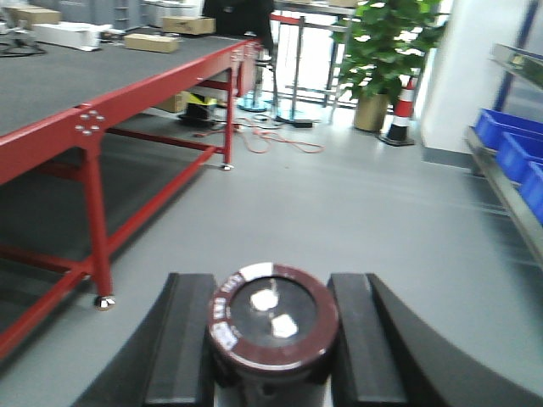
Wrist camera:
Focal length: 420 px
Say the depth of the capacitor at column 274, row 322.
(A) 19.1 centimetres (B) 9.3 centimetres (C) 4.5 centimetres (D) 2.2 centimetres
(B)
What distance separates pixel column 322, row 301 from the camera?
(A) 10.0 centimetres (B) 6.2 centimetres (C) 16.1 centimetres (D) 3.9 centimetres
(A)
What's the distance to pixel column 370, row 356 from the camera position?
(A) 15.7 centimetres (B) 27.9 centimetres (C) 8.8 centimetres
(C)
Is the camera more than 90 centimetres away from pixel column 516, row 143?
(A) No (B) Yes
(B)
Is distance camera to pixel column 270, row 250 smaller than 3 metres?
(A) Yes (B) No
(A)
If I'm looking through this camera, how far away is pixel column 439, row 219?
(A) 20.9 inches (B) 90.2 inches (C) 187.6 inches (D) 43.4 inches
(B)
